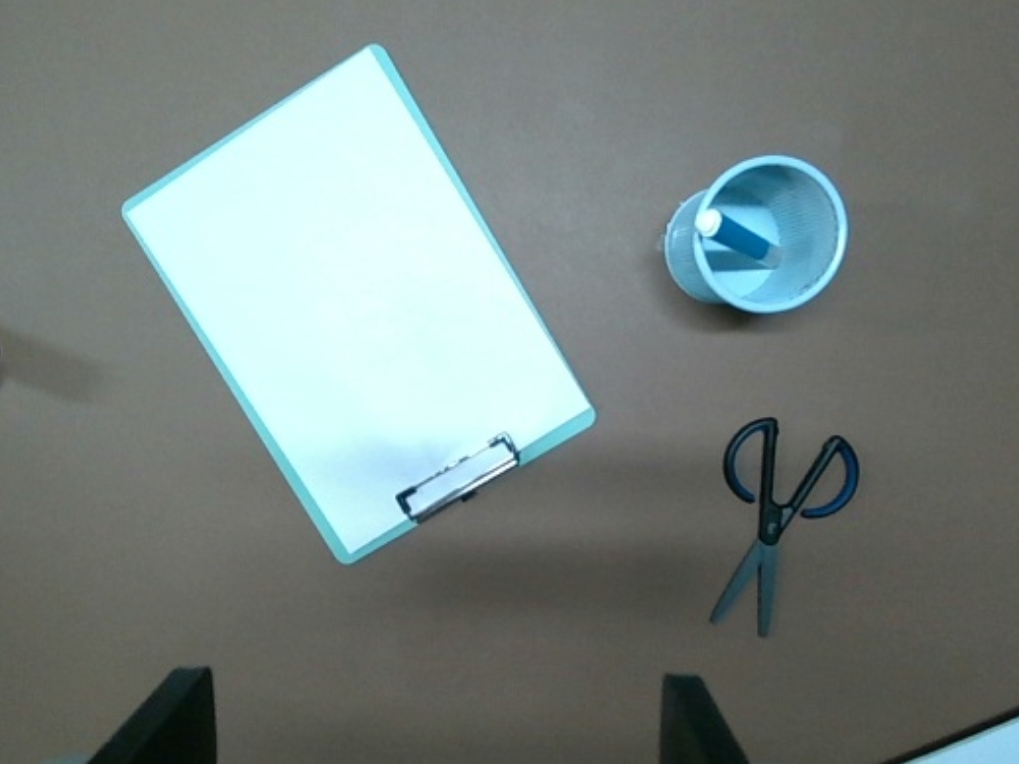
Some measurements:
Operator: Pushing the clipboard at column 325, row 253 from its left side in the image, would it travel toward the middle or the edge of the photo?
Robot: the middle
Operator: With columns numbered from the left edge, is the column shift that would bring the scissors at column 776, row 514 to the centre negative or positive?
Robot: negative
